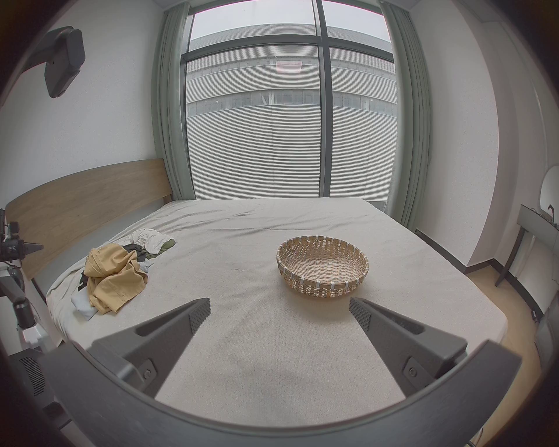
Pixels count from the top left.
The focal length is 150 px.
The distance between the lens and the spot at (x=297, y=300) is 0.37 m.
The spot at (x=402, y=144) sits 1.04 m from the camera.
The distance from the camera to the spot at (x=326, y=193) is 1.38 m.
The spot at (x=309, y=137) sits 1.31 m from the camera.
